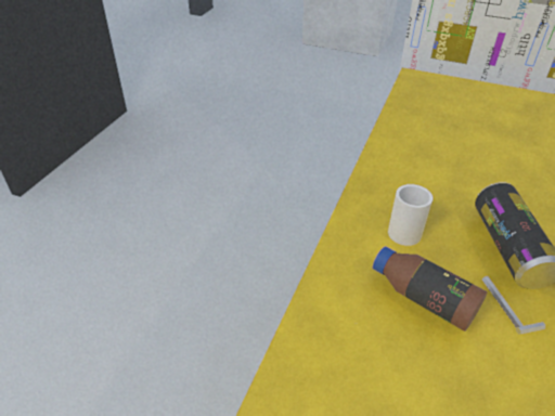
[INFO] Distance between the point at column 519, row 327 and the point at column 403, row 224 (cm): 16.3 cm
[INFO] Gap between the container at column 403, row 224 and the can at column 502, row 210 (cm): 7.4 cm
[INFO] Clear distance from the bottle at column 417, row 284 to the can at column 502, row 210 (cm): 5.3 cm
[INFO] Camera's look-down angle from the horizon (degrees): 41°
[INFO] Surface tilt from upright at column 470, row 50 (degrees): 0°
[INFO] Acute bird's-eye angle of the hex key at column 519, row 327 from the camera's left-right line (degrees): 77°
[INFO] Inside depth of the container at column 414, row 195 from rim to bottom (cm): 6.0 cm
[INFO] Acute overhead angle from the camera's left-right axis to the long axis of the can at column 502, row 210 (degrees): 87°
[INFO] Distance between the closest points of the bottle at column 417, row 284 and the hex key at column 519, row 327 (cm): 2.8 cm
